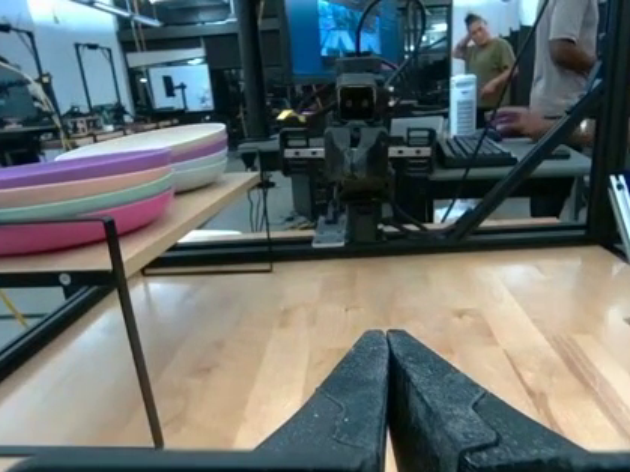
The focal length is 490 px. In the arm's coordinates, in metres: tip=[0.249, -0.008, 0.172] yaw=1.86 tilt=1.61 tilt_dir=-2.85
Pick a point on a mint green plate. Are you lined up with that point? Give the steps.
Mint green plate: pixel (84, 205)
Spot straight below the gripper: below the picture
Gap right in the picture ≈ -0.193 m
Gap up in the picture ≈ 0.240 m
Picture right, in the arm's axes = (cos(yaw), sin(yaw)) = (cos(1.86), sin(1.86)) = (-0.285, 0.958)
Picture up, in the arm's axes = (-sin(yaw), cos(yaw)) = (-0.958, -0.285)
Move = gap right * picture right + gap up * picture up = -0.193 * (-0.285, 0.958) + 0.240 * (-0.958, -0.285) = (-0.175, -0.253) m
Target = tip + move = (0.249, -0.008) + (-0.175, -0.253) = (0.074, -0.261) m
Distance to move = sqrt((-0.175)^2 + (-0.253)^2) = 0.308 m
Lined up (within 0.02 m)? 0.308 >= 0.02, so no
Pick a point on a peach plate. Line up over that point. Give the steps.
Peach plate: pixel (27, 196)
Spot straight below the gripper: below the picture
Gap right in the picture ≈ -0.217 m
Gap up in the picture ≈ 0.217 m
Picture right, in the arm's axes = (cos(yaw), sin(yaw)) = (cos(1.86), sin(1.86)) = (-0.285, 0.958)
Picture up, in the arm's axes = (-sin(yaw), cos(yaw)) = (-0.958, -0.285)
Move = gap right * picture right + gap up * picture up = -0.217 * (-0.285, 0.958) + 0.217 * (-0.958, -0.285) = (-0.146, -0.270) m
Target = tip + move = (0.249, -0.008) + (-0.146, -0.270) = (0.103, -0.278) m
Distance to move = sqrt((-0.146)^2 + (-0.270)^2) = 0.307 m
Already lined up (within 0.02 m)? 0.307 >= 0.02, so no
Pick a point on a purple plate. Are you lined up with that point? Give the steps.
Purple plate: pixel (127, 163)
Spot straight below the gripper: below the picture
Gap right in the picture ≈ -0.170 m
Gap up in the picture ≈ 0.267 m
Picture right, in the arm's axes = (cos(yaw), sin(yaw)) = (cos(1.86), sin(1.86)) = (-0.285, 0.958)
Picture up, in the arm's axes = (-sin(yaw), cos(yaw)) = (-0.958, -0.285)
Move = gap right * picture right + gap up * picture up = -0.170 * (-0.285, 0.958) + 0.267 * (-0.958, -0.285) = (-0.207, -0.239) m
Target = tip + move = (0.249, -0.008) + (-0.207, -0.239) = (0.042, -0.247) m
Distance to move = sqrt((-0.207)^2 + (-0.239)^2) = 0.316 m
Lined up (within 0.02 m)? 0.316 >= 0.02, so no
